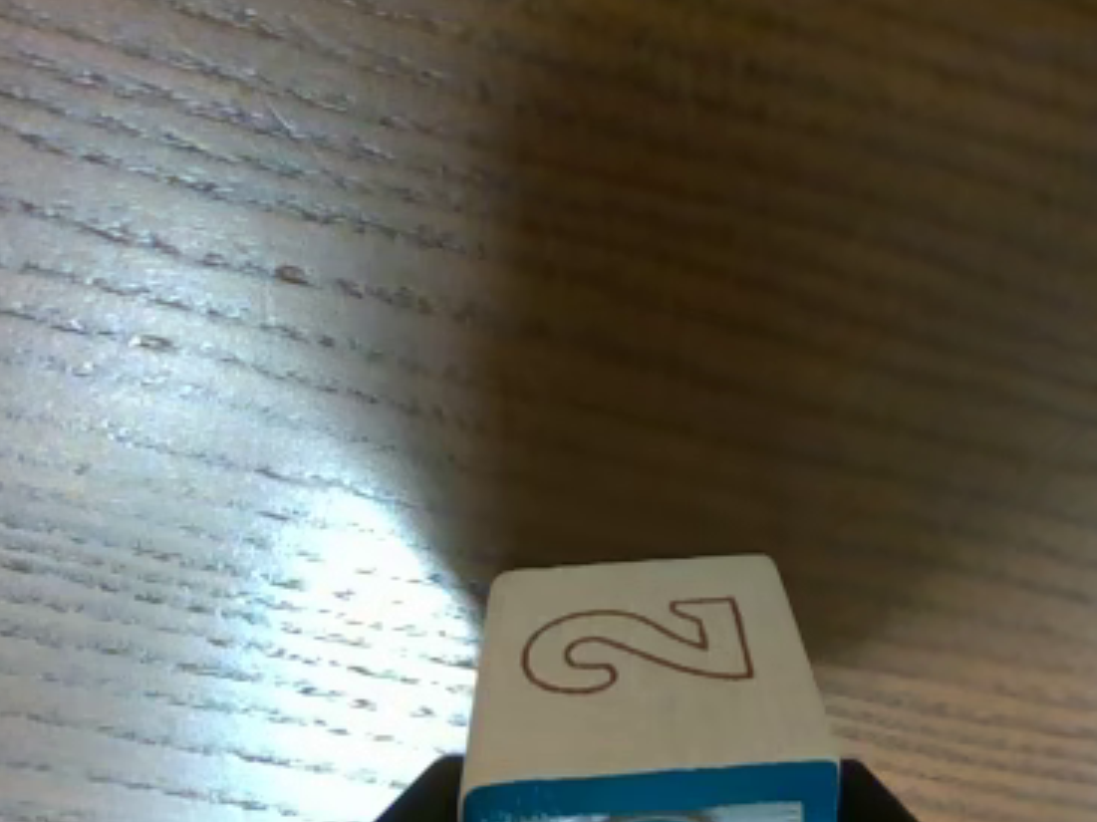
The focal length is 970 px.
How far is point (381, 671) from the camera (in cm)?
10.4
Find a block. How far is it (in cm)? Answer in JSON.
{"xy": [650, 778], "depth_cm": 7.4}
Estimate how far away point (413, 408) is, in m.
0.09
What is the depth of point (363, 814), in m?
0.11
